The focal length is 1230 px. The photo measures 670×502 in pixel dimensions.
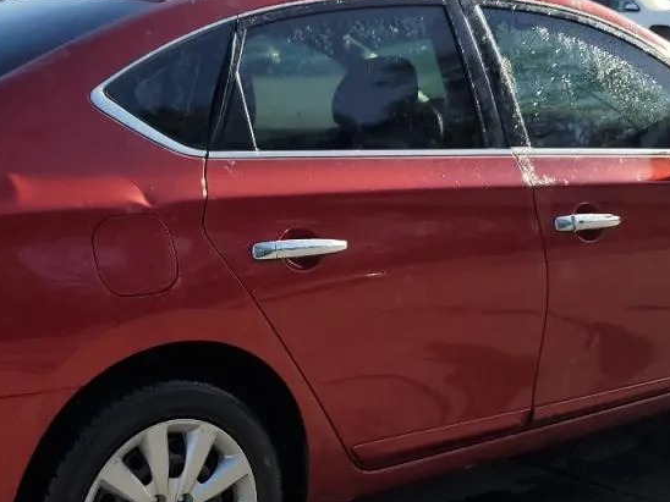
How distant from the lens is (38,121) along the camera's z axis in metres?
2.80

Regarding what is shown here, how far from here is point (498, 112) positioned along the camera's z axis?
371 cm

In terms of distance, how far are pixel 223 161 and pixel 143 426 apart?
2.24 feet

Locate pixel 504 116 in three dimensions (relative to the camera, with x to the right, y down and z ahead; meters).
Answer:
(0.50, -0.40, 3.72)

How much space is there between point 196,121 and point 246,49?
28 centimetres

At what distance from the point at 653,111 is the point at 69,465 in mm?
2422

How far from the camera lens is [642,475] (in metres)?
4.48

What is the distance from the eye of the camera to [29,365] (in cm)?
265

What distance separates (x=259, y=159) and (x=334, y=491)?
95cm

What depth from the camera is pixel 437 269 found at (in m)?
3.41

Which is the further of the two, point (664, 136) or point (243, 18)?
point (664, 136)

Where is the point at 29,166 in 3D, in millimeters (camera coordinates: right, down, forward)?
(-686, -191, 2731)

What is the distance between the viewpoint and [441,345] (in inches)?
136

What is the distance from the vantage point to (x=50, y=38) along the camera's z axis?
3076mm

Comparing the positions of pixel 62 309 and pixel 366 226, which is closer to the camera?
pixel 62 309

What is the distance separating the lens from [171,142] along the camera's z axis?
2988mm

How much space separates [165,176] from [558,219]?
134 cm

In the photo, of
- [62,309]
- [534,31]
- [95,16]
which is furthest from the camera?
[534,31]

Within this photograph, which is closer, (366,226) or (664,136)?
(366,226)

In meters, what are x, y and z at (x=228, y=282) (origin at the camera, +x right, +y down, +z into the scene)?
(-0.26, 0.08, 2.96)

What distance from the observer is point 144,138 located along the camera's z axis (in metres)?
2.95

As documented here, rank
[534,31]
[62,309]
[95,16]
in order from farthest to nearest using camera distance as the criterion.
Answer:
[534,31], [95,16], [62,309]

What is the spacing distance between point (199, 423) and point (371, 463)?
645 millimetres
